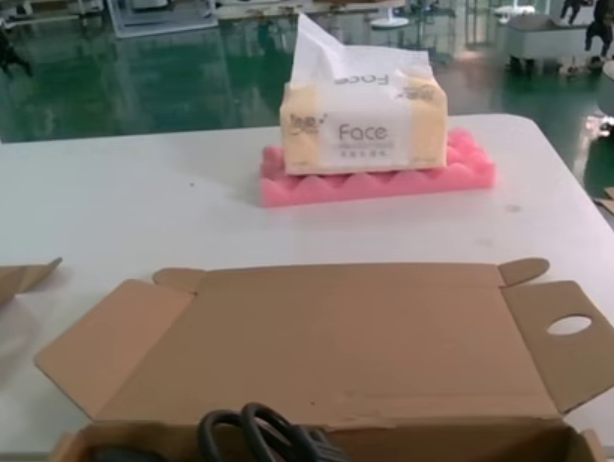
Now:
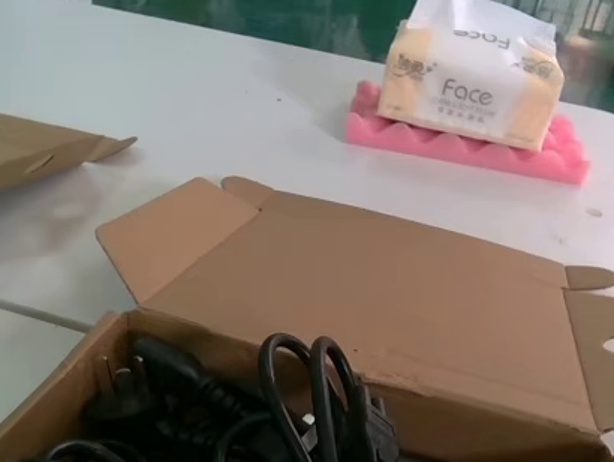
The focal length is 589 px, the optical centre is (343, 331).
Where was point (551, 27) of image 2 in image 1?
[424, 54]
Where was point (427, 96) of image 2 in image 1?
[327, 145]
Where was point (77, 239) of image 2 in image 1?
[22, 371]
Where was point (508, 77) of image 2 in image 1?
[395, 108]
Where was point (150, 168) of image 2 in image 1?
[82, 283]
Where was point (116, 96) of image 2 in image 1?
[34, 224]
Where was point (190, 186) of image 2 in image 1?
[121, 290]
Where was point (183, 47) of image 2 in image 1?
[90, 161]
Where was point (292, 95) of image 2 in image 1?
[203, 177]
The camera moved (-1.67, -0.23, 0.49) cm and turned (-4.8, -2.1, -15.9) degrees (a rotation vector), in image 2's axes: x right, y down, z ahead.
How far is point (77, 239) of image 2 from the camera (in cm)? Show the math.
In image 1: (22, 371)
Lens distortion: small
Corrected for the turn = (22, 371) rotated by (4.8, 2.1, 15.9) degrees = (56, 237)
Disparity in x = 56 - 77 = -21 px
Pixels from centre = 56 - 343 = -287 px
Depth = (focal length * move right - pixels from centre * move ahead) / disparity = (589 * (-1.67) - (-287) * 0.49) / (-21) = (-983.63 - (-140.63)) / (-21) = -843 / (-21) = 40.1 cm
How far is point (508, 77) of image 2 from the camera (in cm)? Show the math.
In image 1: (395, 108)
Lens distortion: small
Corrected for the turn = (395, 108) rotated by (4.8, 2.1, 15.9) degrees = (487, 76)
Disparity in x = 487 - 508 = -21 px
Pixels from centre = 487 - 343 = 144 px
Depth = (focal length * move right - pixels from centre * move ahead) / disparity = (589 * (-1.67) - 144 * 0.49) / (-21) = (-983.63 - 70.56) / (-21) = -1054.19 / (-21) = 50.2 cm
